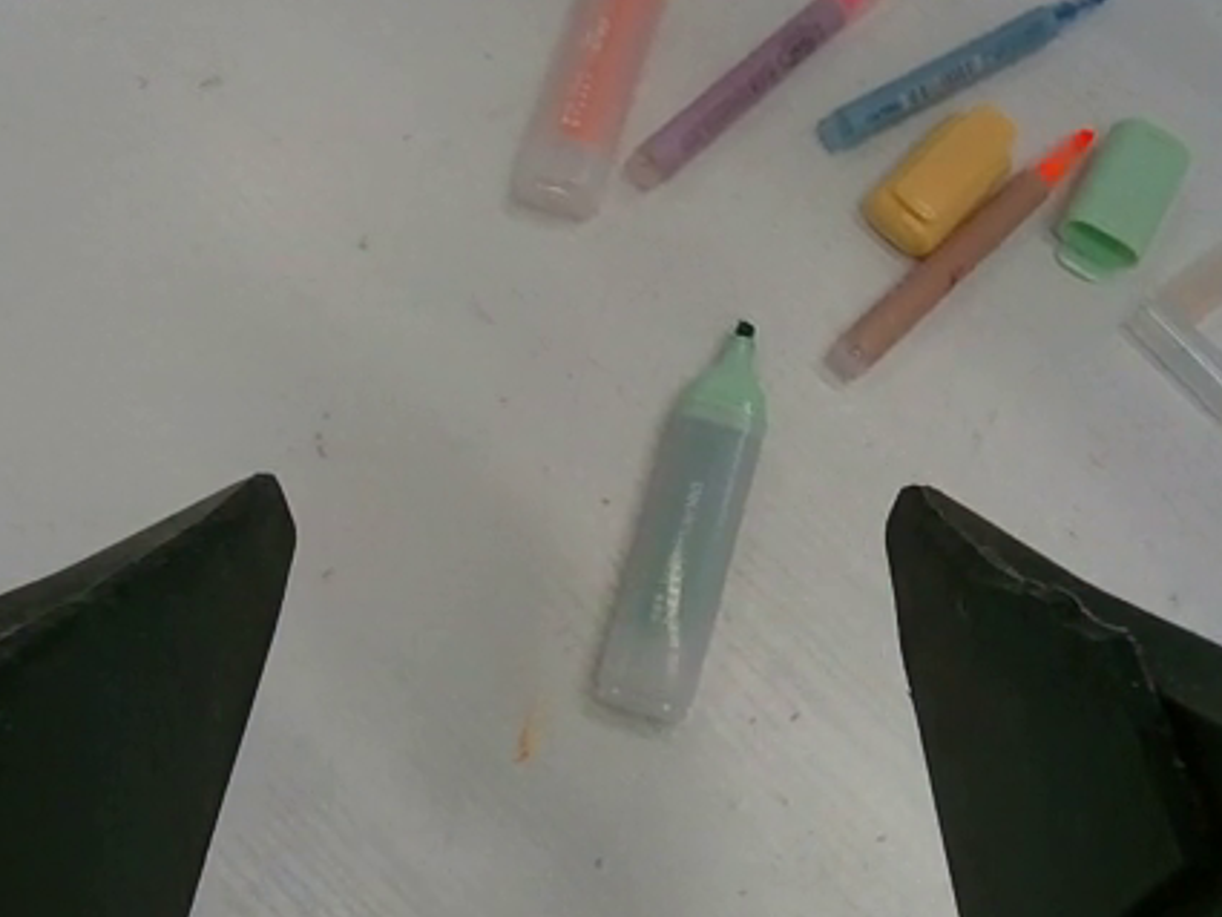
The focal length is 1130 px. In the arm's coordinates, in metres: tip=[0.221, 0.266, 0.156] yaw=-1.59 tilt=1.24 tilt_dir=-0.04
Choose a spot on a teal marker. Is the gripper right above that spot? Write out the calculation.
Teal marker: pixel (674, 573)
Spot straight below the gripper: (576, 644)
Gap right in the image ≈ 0.023 m
Gap up in the image ≈ 0.015 m
Image right, in the arm's axes = (cos(yaw), sin(yaw)) = (cos(-1.59), sin(-1.59)) = (-0.019, -1.000)
Image up, in the arm's axes = (-sin(yaw), cos(yaw)) = (1.000, -0.019)
Move = gap right * image right + gap up * image up = 0.023 * (-0.019, -1.000) + 0.015 * (1.000, -0.019) = (0.015, -0.023) m
Target = tip + move = (0.221, 0.266) + (0.015, -0.023) = (0.236, 0.243) m
Distance to move = sqrt(0.015^2 + (-0.023)^2) = 0.027 m
Lined up (within 0.02 m)? 0.027 >= 0.02, so no
